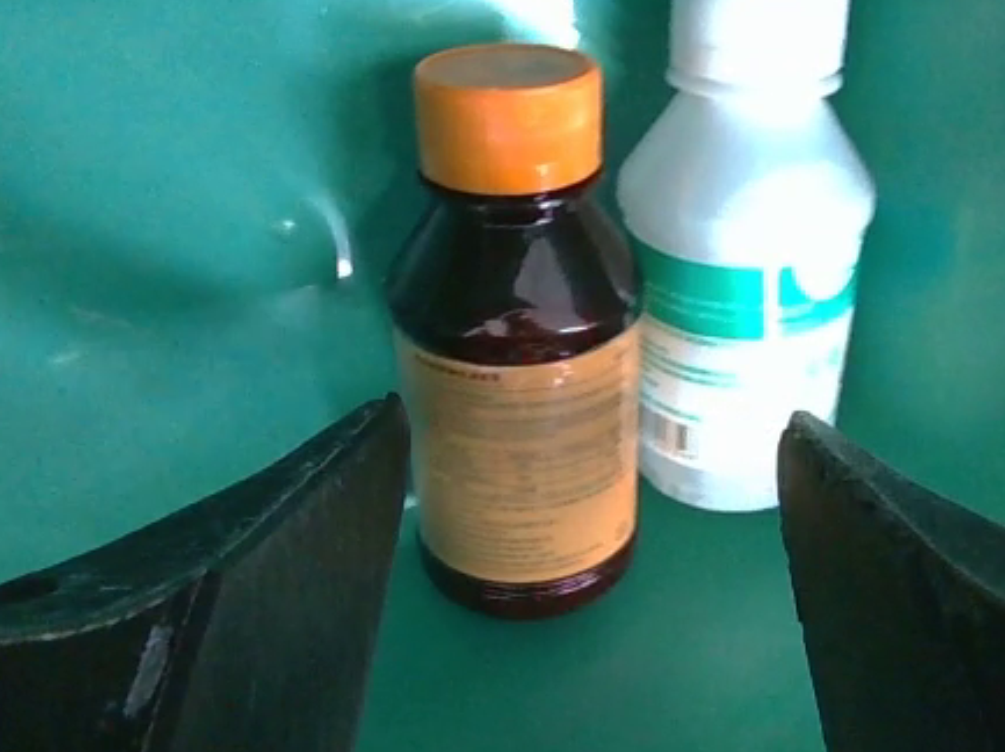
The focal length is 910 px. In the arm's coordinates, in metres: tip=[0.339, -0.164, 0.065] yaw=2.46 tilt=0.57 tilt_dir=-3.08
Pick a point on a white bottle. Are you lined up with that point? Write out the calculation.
White bottle: at (748, 251)
Spot straight below the gripper: (582, 424)
Gap right in the image ~ 0.031 m
Gap up in the image ~ 0.025 m
Image right, in the arm's axes = (cos(yaw), sin(yaw)) = (cos(2.46), sin(2.46)) = (-0.777, 0.630)
Image up, in the arm's axes = (-sin(yaw), cos(yaw)) = (-0.630, -0.777)
Move = gap right * image right + gap up * image up = 0.031 * (-0.777, 0.630) + 0.025 * (-0.630, -0.777) = (-0.040, 0.000) m
Goal = tip + move = (0.339, -0.164) + (-0.040, 0.000) = (0.299, -0.164) m
Distance to move = sqrt((-0.040)**2 + 0.000**2) = 0.040 m
Lined up (within 0.02 m)? 0.040 >= 0.02, so no
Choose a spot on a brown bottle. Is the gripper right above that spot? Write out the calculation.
Brown bottle: at (516, 360)
Spot straight below the gripper: (582, 424)
Gap right in the image ~ -0.010 m
Gap up in the image ~ 0.014 m
Image right, in the arm's axes = (cos(yaw), sin(yaw)) = (cos(2.46), sin(2.46)) = (-0.777, 0.630)
Image up, in the arm's axes = (-sin(yaw), cos(yaw)) = (-0.630, -0.777)
Move = gap right * image right + gap up * image up = -0.010 * (-0.777, 0.630) + 0.014 * (-0.630, -0.777) = (-0.001, -0.017) m
Goal = tip + move = (0.339, -0.164) + (-0.001, -0.017) = (0.338, -0.181) m
Distance to move = sqrt((-0.001)**2 + (-0.017)**2) = 0.017 m
Lined up (within 0.02 m)? 0.017 < 0.02, so yes
